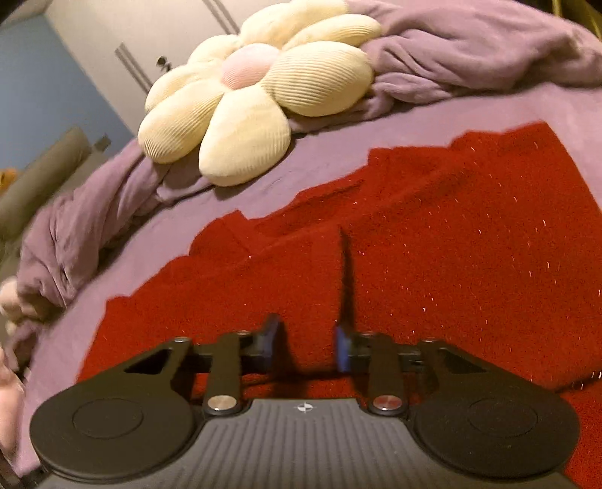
The camera is separated from the red garment located at (451, 225) by 169 mm.
Between the spot at pixel (481, 294) and the spot at pixel (450, 253), the one more in the foreground is the spot at pixel (481, 294).
The real-world distance between the spot at pixel (460, 108) and the red garment located at (451, 225) is approximately 218 mm.
The image puts the spot at pixel (180, 191) at a depth of 509 mm.
The z-distance from the camera to the spot at pixel (76, 204) is 515 mm.
The spot at pixel (248, 144) is farther from the camera than the spot at pixel (167, 352) by 314 mm.
The spot at pixel (460, 108) appears at a camera distance of 276 mm.
